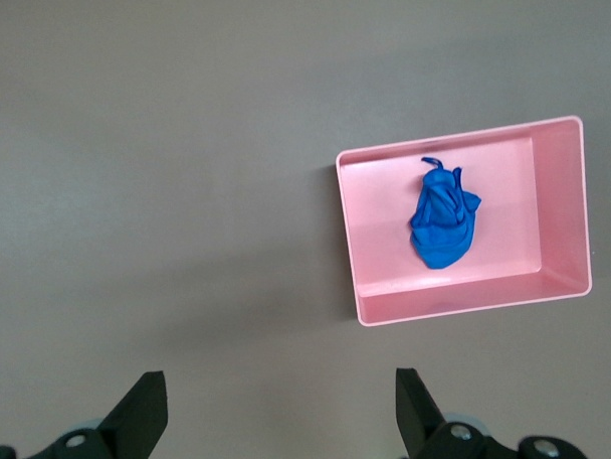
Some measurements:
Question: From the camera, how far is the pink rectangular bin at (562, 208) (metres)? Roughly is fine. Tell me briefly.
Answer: 0.56 m from the camera.

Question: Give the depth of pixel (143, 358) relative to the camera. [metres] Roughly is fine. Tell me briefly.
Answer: I'd say 0.66 m.

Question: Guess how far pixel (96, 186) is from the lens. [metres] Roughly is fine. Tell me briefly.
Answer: Around 0.62 m.

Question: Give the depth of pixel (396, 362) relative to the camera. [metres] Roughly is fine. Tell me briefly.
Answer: I'd estimate 0.65 m.

